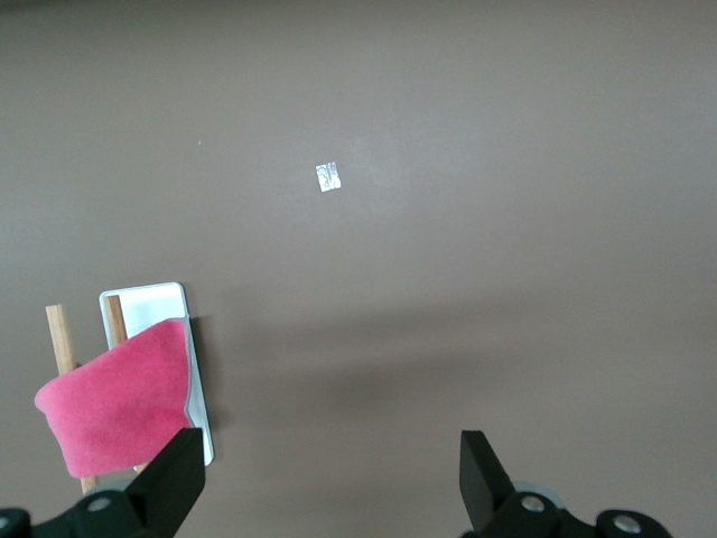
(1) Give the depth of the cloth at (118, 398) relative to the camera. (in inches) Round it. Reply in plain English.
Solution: The distance from the camera to the cloth at (118, 398) comes out to 17 inches.
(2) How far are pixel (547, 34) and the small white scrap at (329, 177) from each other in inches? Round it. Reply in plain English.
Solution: The distance separating pixel (547, 34) and the small white scrap at (329, 177) is roughly 12 inches.
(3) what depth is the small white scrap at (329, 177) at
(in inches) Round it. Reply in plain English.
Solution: The distance between the lens and the small white scrap at (329, 177) is 21 inches.
